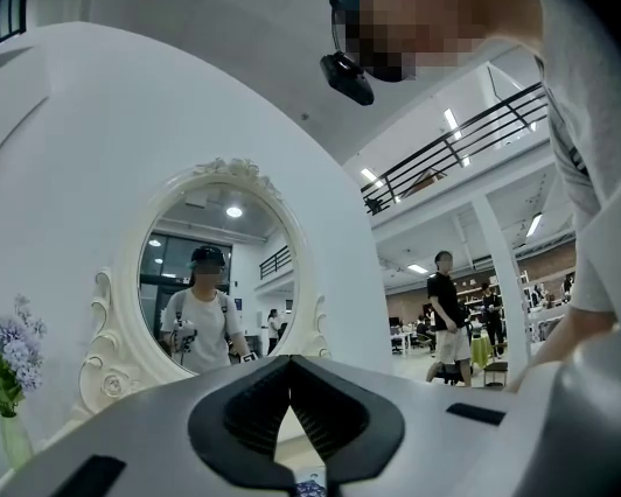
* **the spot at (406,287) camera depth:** 5.64 metres
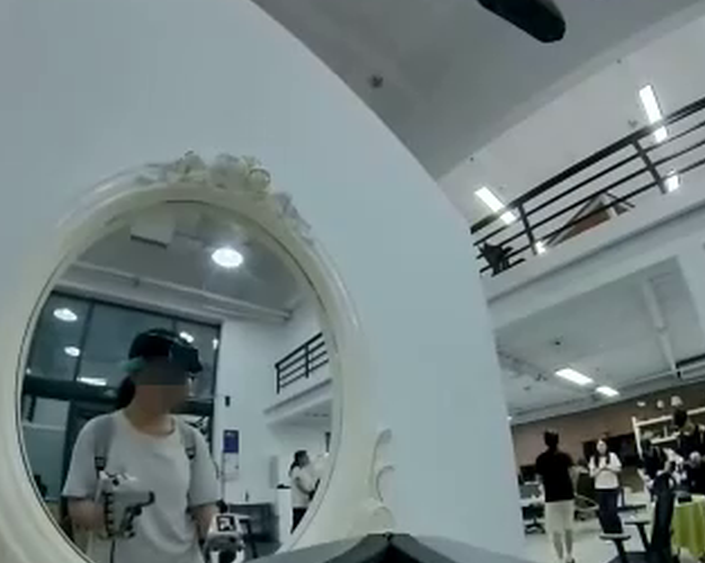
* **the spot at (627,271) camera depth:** 2.20 metres
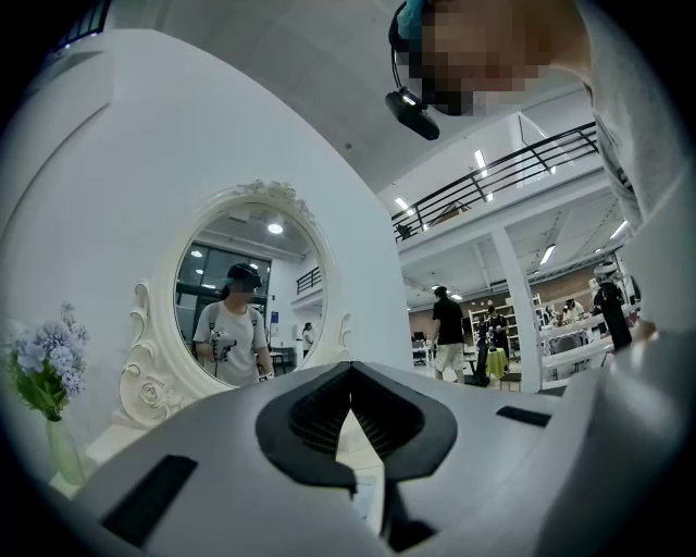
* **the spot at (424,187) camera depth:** 3.82 metres
